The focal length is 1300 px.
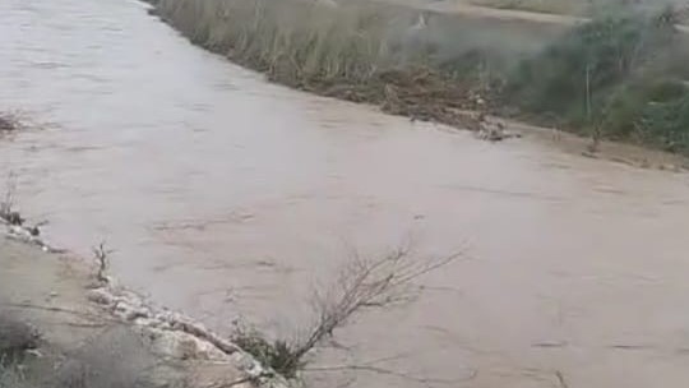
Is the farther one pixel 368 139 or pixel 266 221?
pixel 368 139

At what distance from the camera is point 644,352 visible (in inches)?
430

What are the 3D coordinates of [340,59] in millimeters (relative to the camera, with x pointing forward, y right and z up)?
(30394, -106, 3140)

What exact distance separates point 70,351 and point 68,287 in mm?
3096

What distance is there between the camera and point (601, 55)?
26.0 metres

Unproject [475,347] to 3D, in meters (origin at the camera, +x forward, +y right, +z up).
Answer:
(10.89, 1.10, -1.29)

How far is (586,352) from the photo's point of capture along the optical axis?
10.9m

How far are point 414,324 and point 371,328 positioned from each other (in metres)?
0.48

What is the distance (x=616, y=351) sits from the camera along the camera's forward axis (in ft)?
35.9

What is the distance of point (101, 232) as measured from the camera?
15.0 metres

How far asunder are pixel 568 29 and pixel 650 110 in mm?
5202

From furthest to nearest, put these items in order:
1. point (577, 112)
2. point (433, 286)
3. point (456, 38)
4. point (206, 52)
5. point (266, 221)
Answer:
point (206, 52)
point (456, 38)
point (577, 112)
point (266, 221)
point (433, 286)

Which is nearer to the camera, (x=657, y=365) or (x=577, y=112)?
(x=657, y=365)

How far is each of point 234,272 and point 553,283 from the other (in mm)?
3262

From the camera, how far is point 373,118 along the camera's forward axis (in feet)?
85.6

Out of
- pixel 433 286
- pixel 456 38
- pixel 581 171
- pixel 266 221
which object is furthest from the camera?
pixel 456 38

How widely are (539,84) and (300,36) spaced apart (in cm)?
796

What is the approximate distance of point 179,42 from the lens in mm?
42119

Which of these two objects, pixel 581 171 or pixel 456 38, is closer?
pixel 581 171

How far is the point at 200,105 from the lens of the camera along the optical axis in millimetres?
26680

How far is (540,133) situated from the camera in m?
24.7

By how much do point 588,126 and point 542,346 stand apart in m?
14.2

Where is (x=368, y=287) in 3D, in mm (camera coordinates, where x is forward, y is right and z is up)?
(11188, 204, -810)
